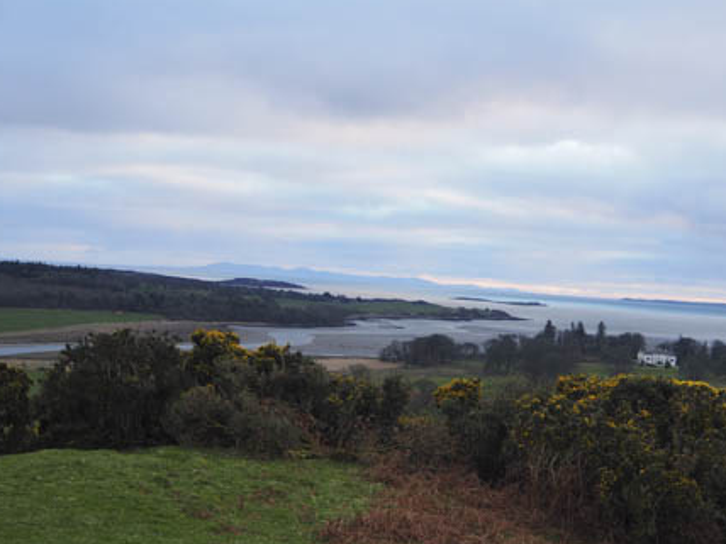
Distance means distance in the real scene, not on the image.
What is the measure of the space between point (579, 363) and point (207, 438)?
124 feet

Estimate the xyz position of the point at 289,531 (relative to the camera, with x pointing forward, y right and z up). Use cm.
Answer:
(928, -93, -335)

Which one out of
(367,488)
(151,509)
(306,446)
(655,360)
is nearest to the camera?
(151,509)

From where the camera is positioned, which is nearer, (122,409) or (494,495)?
(494,495)

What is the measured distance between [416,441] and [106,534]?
6.51 meters

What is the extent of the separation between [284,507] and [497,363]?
1413 inches

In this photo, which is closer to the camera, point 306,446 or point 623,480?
point 623,480

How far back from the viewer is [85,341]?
1532cm

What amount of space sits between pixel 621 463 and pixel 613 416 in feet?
5.64

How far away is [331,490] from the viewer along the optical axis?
11.4 metres

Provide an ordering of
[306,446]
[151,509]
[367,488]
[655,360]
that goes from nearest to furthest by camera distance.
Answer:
[151,509], [367,488], [306,446], [655,360]

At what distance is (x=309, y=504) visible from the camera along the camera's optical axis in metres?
10.6

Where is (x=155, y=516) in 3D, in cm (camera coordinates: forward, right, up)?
(923, -255, -307)

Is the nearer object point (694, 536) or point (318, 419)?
point (694, 536)

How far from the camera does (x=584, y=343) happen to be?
6134 cm

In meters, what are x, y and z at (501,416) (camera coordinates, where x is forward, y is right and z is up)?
(13.43, 2.62, -2.74)

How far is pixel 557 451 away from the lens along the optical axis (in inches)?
465

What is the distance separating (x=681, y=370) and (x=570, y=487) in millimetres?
51612

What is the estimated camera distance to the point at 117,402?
14191 mm

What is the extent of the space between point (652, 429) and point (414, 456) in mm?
4366

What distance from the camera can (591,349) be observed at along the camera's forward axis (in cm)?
5871

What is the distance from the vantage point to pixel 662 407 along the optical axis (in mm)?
13052
